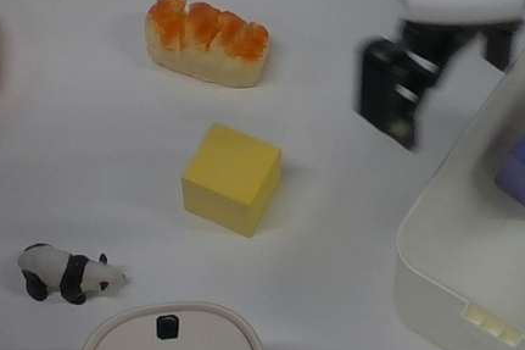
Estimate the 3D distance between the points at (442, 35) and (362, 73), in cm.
5.3
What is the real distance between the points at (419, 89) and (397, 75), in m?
0.036
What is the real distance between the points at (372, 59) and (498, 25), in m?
0.096
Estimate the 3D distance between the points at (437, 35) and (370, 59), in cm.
4.3
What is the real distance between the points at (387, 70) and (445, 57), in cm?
4.6
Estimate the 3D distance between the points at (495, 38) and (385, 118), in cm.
11.9
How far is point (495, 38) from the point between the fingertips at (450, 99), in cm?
5.0
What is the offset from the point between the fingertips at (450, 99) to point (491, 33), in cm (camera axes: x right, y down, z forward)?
2.6, -4.3, -1.1
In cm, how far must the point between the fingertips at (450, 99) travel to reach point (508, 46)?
5.2
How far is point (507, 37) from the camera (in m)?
0.719
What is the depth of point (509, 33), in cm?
71.8
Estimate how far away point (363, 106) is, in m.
0.679
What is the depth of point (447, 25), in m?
0.622
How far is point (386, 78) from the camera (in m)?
0.637
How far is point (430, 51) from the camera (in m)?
0.652
